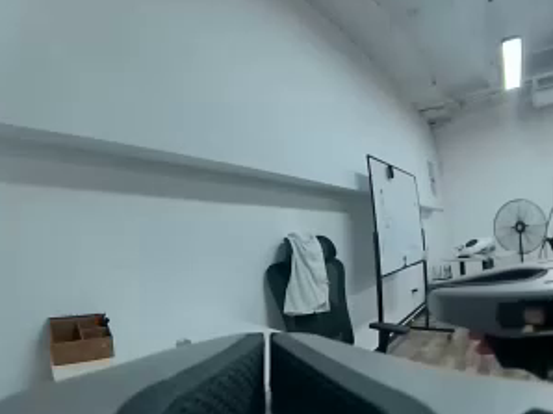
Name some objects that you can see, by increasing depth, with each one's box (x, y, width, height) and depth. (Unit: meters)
brown cardboard box: [48, 314, 65, 52], 0.795 m
white towel: [284, 232, 46, 84], 1.483 m
black office chair: [265, 236, 143, 109], 1.518 m
whiteboard: [367, 156, 58, 121], 2.366 m

